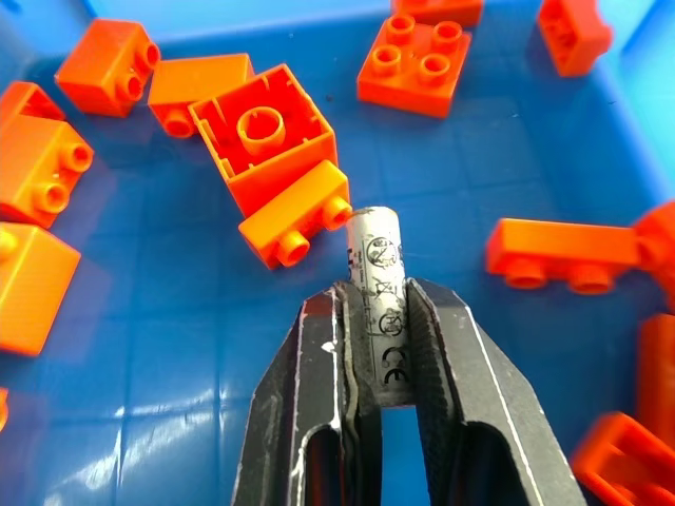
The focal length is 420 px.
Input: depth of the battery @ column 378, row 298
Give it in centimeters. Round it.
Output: About 9 centimeters.
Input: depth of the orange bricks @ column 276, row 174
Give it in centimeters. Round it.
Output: About 12 centimeters.
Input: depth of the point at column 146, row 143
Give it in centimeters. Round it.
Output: About 15 centimeters.
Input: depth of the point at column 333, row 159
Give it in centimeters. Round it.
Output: About 12 centimeters.
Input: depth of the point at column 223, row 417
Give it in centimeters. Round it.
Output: About 11 centimeters.
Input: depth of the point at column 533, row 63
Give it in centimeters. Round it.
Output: About 15 centimeters.
